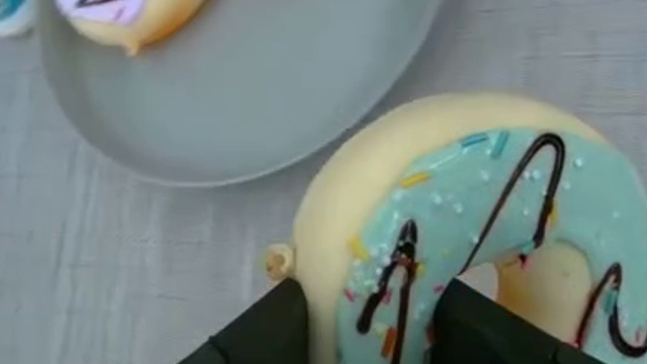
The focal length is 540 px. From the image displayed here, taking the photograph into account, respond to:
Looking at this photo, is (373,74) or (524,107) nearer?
(524,107)

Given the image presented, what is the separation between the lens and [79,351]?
0.24m

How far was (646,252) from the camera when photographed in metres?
0.10

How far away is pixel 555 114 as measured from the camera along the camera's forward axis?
0.315 feet

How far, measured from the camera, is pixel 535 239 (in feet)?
0.31

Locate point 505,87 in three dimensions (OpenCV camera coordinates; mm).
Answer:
(68, -35, 203)

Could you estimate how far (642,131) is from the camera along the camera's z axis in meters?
0.19

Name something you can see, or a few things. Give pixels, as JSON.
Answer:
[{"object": "mint-green donut", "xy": [487, 286]}]

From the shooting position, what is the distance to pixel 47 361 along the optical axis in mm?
244

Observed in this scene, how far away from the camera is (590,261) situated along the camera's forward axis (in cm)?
9.7

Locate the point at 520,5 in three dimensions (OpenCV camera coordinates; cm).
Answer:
(7.4, -6.6, 20.7)

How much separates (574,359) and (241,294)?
168 millimetres

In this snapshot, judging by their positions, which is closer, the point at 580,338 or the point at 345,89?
the point at 580,338

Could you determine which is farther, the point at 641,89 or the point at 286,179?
the point at 286,179

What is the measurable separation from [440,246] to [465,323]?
0.01m

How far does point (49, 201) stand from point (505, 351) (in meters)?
0.25

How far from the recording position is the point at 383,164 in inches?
3.56

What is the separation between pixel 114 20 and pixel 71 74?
0.04 meters
